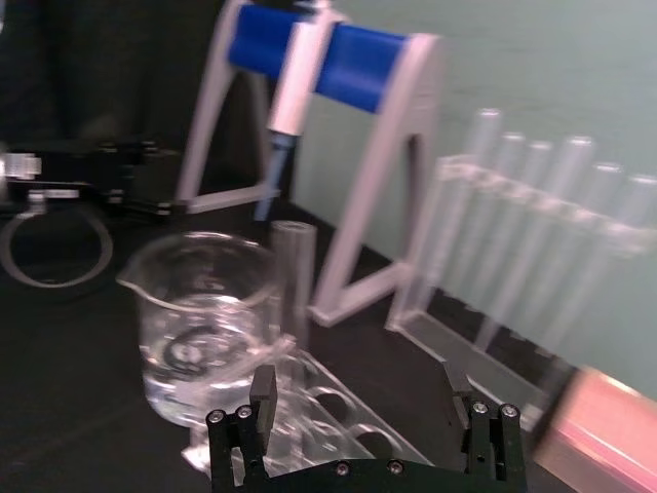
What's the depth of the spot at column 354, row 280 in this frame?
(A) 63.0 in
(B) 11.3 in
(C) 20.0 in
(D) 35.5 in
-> (C)
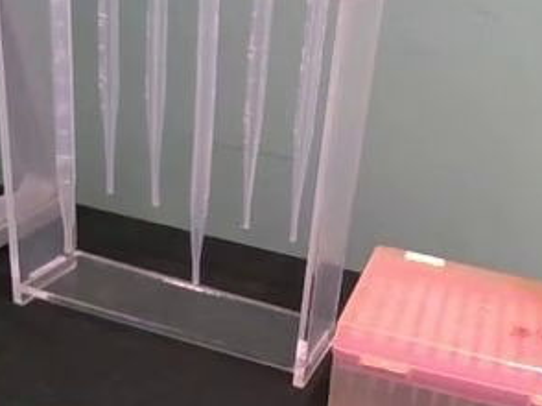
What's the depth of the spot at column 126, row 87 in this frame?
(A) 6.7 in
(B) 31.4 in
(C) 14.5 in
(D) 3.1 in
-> (B)
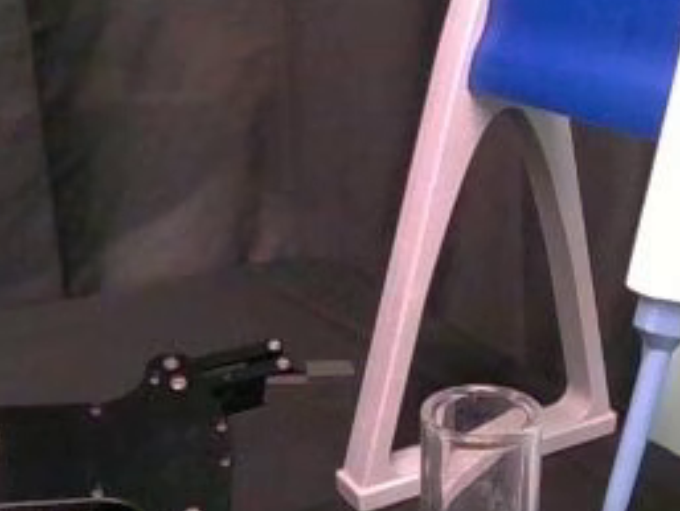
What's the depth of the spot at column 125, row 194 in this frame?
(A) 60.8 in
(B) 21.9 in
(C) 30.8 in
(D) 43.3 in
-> (C)
